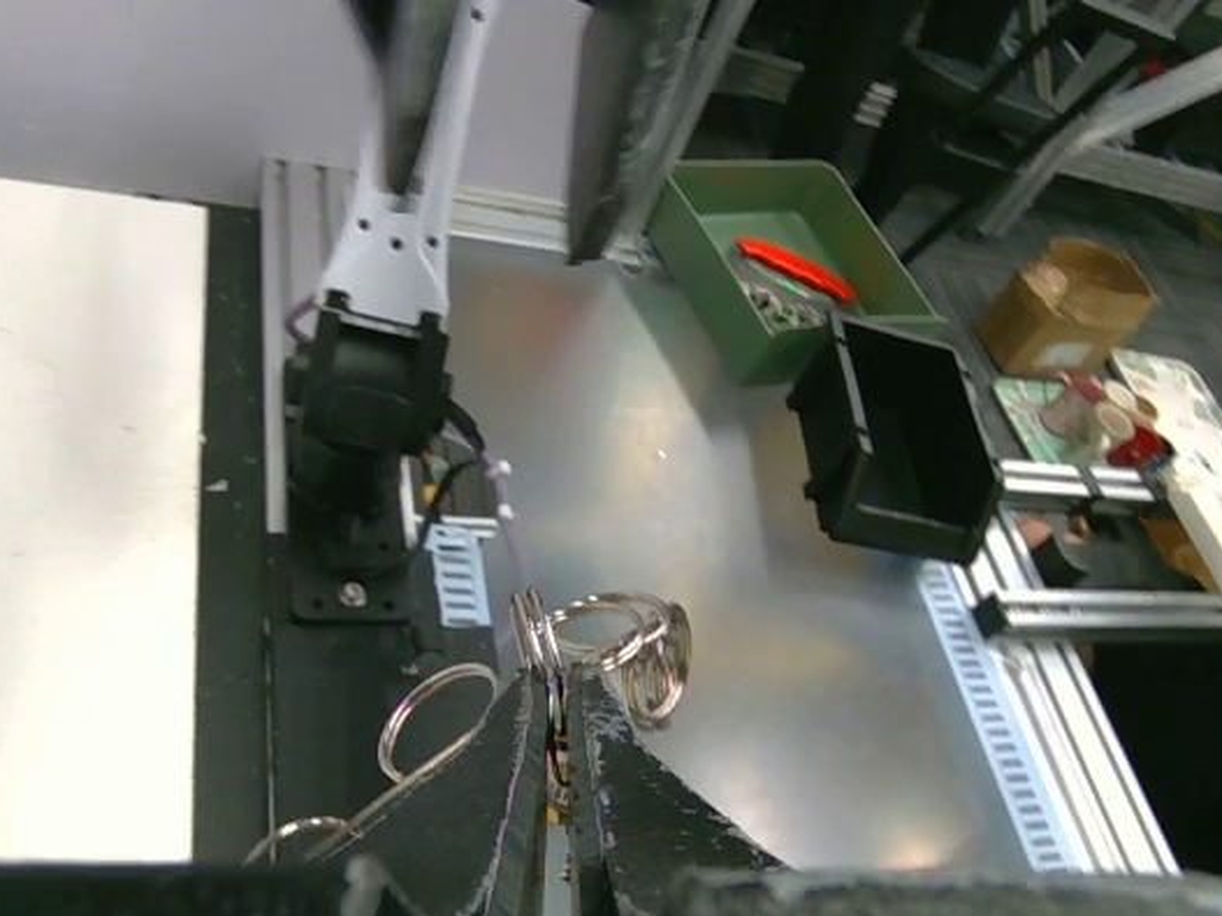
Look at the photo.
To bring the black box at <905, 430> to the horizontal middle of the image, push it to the left.
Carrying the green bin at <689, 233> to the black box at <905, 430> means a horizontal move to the right in the frame.
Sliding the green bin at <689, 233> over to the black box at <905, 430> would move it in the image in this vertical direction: down.
